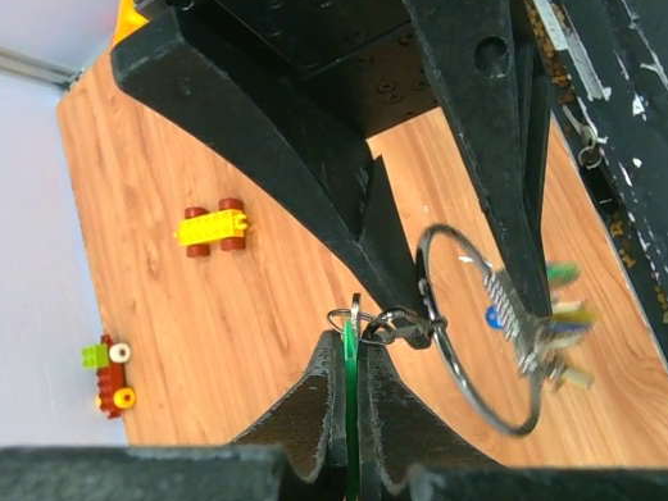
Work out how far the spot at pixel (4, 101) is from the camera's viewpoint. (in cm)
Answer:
90.4
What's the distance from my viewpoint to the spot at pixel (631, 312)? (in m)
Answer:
0.420
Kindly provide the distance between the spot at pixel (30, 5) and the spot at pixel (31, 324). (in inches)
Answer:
18.5
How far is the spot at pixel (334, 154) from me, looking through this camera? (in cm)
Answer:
16.4
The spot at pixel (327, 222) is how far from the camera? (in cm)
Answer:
15.3
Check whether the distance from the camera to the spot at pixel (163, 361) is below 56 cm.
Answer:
Nope
